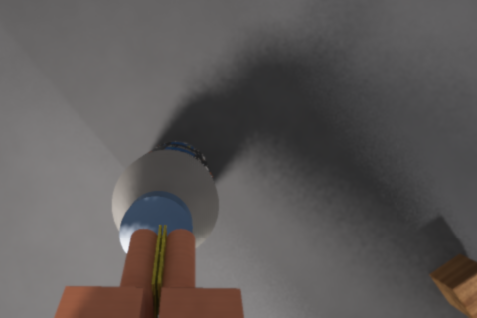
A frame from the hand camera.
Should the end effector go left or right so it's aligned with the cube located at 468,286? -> right
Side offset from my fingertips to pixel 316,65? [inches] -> 4.4 inches right
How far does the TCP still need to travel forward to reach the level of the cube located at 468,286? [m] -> 0.120 meters
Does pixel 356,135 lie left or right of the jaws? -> right
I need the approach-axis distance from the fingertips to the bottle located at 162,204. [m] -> 0.031 meters
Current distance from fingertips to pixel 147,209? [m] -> 0.033 meters
